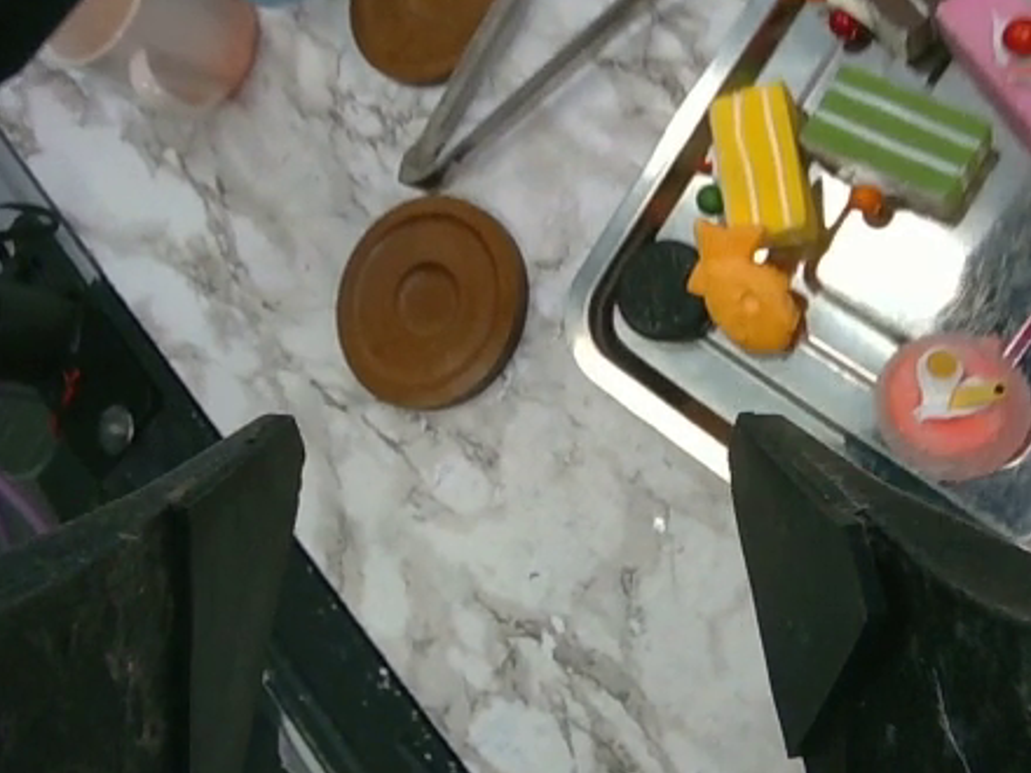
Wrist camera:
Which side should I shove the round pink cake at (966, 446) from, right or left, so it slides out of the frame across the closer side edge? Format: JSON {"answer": "left"}
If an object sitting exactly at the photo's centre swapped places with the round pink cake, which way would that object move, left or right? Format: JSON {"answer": "right"}
